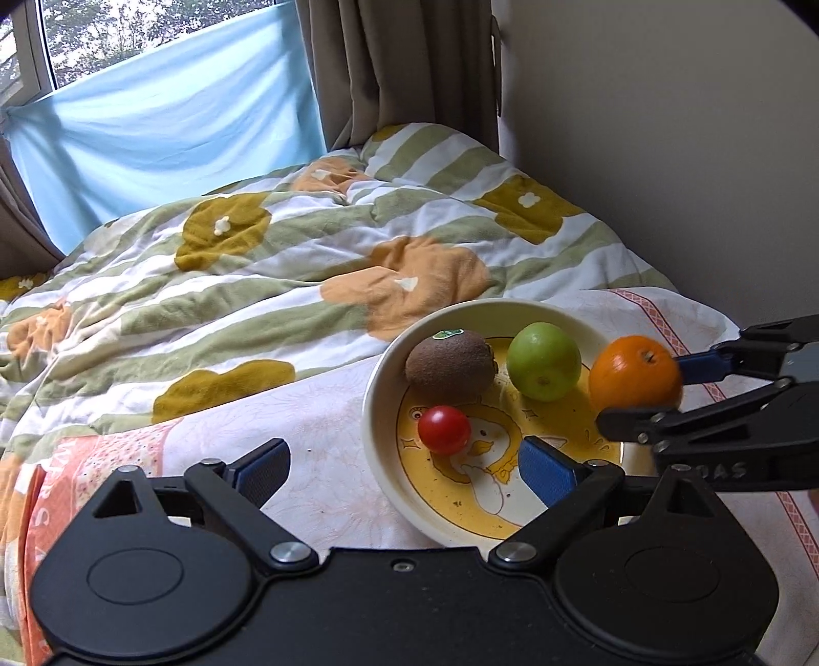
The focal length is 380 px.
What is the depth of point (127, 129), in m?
0.879
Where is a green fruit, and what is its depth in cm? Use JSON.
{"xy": [544, 363], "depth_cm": 23.4}
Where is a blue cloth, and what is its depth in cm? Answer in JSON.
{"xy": [217, 107], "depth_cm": 98.8}
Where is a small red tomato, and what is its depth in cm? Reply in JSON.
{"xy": [445, 429], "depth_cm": 23.0}
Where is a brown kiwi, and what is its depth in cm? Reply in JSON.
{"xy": [450, 366], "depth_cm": 25.0}
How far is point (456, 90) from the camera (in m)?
1.068
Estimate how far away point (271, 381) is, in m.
0.525
